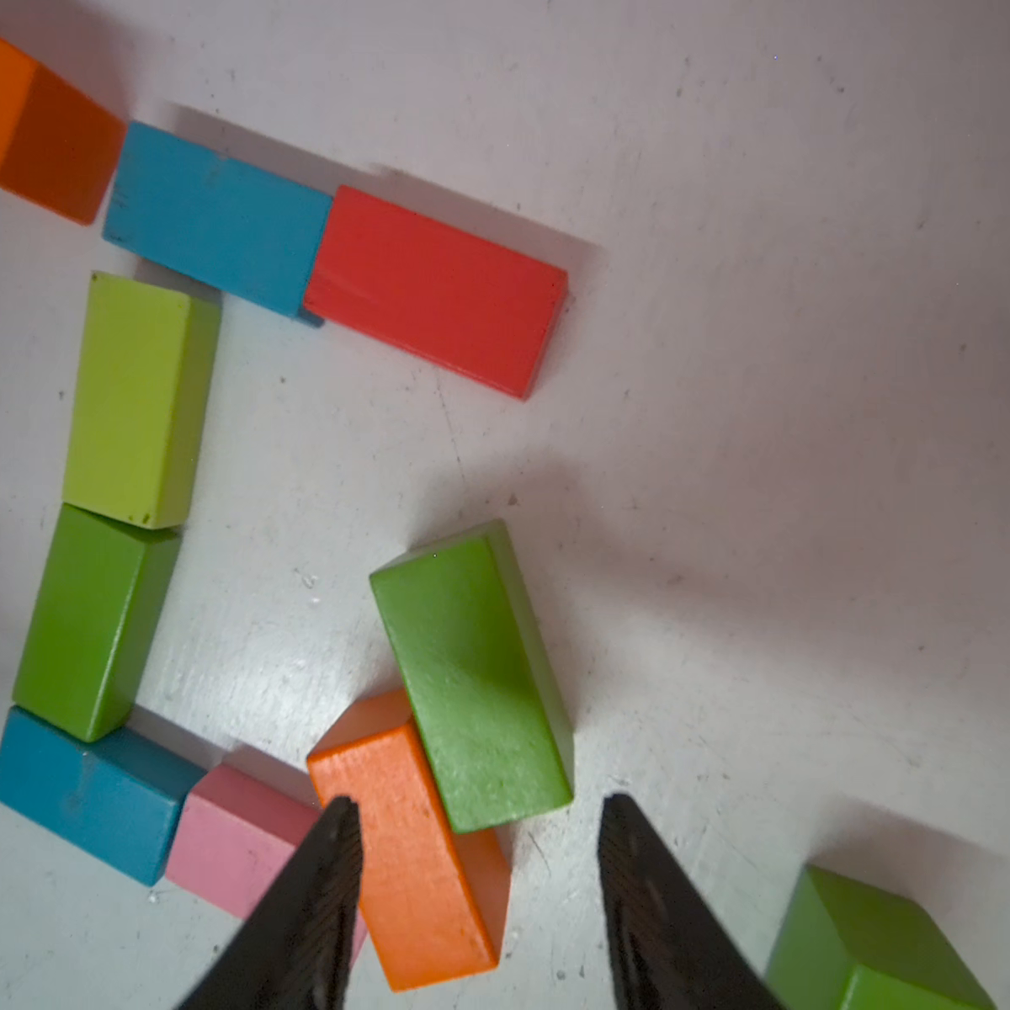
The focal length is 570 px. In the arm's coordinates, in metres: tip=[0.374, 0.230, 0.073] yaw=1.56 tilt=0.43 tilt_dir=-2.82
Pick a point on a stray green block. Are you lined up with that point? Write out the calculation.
Stray green block: pixel (466, 673)
Where the gripper would land: (511, 736)
Gap right in the picture ≈ -0.010 m
Gap up in the picture ≈ 0.013 m
Picture right, in the arm's axes = (cos(yaw), sin(yaw)) = (cos(1.56), sin(1.56)) = (0.011, 1.000)
Picture up, in the arm's axes = (-sin(yaw), cos(yaw)) = (-1.000, 0.011)
Move = gap right · picture right + gap up · picture up = -0.010 · (0.011, 1.000) + 0.013 · (-1.000, 0.011) = (-0.013, -0.010) m
New position = tip + move = (0.374, 0.230) + (-0.013, -0.010) = (0.361, 0.220) m
Distance to move = √((-0.013)² + (-0.010)²) = 0.016 m
Lined up (within 0.02 m)? 0.016 < 0.02, so yes
